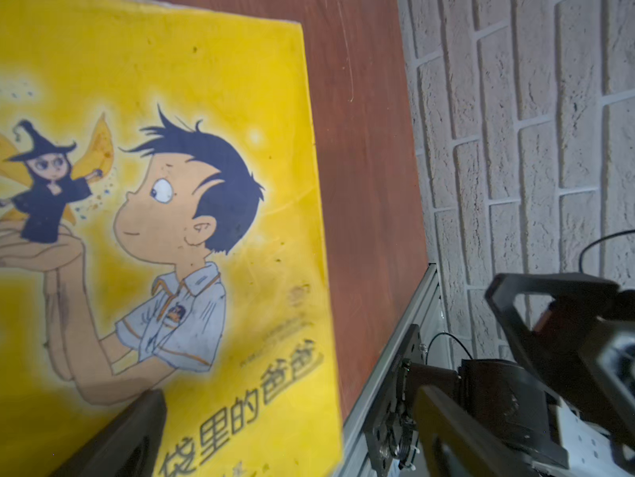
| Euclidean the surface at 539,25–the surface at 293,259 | 522 millimeters |
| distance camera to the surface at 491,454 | 67 millimeters |
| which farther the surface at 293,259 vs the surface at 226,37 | the surface at 293,259 |
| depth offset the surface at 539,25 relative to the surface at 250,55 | 293 millimeters |
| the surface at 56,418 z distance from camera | 70 millimeters |
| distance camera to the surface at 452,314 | 611 millimeters |
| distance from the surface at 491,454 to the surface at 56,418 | 117 millimeters |
